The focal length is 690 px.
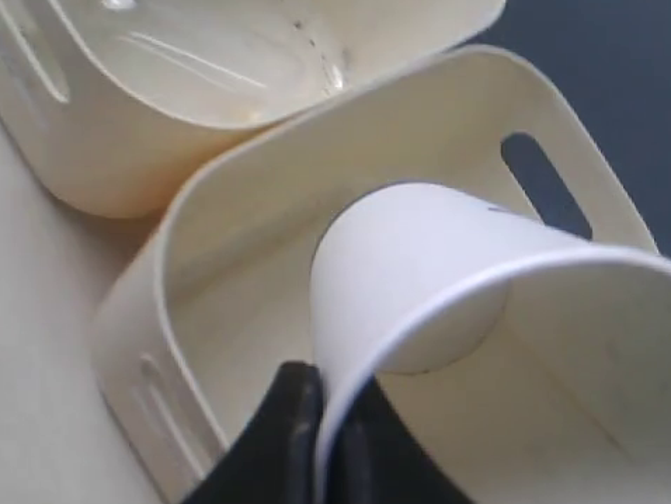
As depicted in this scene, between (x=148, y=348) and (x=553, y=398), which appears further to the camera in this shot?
(x=148, y=348)

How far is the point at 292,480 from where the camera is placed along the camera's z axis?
8.0 cm

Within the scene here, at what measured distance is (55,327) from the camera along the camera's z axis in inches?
13.08

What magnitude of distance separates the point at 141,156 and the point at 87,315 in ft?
0.36

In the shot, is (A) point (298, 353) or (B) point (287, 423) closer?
(B) point (287, 423)

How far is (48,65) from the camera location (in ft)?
0.92

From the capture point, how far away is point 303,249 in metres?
0.41

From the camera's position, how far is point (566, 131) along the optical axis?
1.215 ft

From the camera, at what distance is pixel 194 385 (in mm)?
212

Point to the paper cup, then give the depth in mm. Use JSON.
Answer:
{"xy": [542, 383], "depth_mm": 170}

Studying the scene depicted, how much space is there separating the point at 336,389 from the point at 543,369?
3.38 inches

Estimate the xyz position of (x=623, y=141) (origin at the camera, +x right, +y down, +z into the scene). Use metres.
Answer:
(0.279, -0.107, 0.672)

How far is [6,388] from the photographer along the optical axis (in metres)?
0.31

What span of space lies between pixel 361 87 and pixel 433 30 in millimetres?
135

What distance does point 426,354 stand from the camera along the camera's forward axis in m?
0.19

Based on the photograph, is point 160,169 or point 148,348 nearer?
point 148,348

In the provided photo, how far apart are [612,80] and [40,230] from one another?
1.756 feet

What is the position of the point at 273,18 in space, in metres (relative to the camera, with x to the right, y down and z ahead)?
(-0.042, -0.155, 0.456)
